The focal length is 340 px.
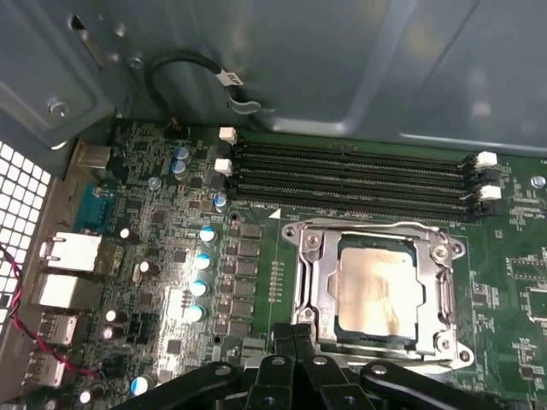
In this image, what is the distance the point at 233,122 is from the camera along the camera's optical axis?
8.16 inches

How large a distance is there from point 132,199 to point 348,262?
0.126 metres

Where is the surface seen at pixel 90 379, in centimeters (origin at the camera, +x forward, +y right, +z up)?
(16.2, -8.8, -8.3)

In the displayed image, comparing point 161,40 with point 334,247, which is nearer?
point 161,40

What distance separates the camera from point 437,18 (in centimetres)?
12.6

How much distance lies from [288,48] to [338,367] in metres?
0.131

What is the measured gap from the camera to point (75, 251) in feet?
0.514

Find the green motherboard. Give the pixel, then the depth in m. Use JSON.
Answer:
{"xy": [270, 248], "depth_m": 0.188}

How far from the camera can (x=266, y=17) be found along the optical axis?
0.448ft

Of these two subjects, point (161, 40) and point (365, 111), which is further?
point (365, 111)

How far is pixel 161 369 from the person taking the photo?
0.168 meters

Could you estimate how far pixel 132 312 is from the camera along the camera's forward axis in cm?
17.6

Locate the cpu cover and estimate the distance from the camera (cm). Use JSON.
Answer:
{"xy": [312, 274], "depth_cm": 17.8}

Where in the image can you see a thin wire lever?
(359, 225)

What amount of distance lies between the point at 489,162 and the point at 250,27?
0.478ft

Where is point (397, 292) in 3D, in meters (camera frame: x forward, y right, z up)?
(0.173, 0.065, -0.043)

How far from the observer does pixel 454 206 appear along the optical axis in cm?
19.4

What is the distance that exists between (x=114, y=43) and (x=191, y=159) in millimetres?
74

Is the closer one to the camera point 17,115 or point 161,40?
point 17,115

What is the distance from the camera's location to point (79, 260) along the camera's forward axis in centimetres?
15.6
